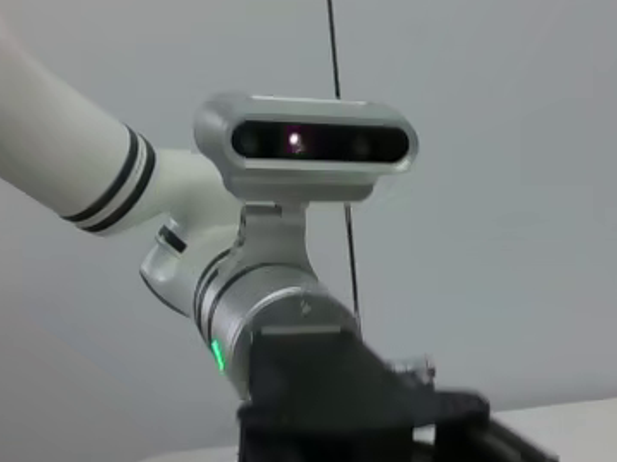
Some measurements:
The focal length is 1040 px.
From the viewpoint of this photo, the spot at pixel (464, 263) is 0.880m away.
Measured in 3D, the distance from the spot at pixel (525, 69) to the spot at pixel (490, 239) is 0.147m.
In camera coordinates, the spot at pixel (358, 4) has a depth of 0.843m.
